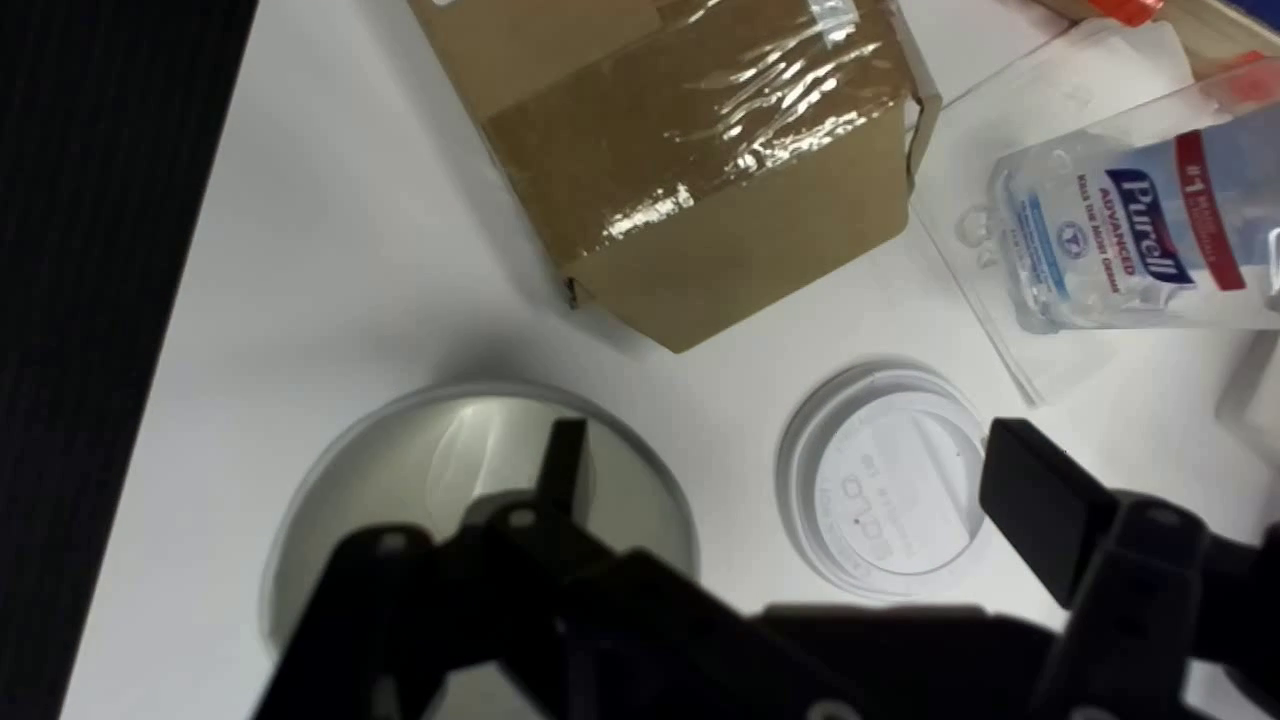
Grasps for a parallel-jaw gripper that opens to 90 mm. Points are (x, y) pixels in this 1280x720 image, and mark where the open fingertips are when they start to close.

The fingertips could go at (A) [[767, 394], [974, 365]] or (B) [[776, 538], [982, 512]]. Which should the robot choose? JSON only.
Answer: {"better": "B", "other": "slips"}

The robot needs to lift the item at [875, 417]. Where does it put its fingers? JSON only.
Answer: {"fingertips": [[770, 460], [964, 471]]}

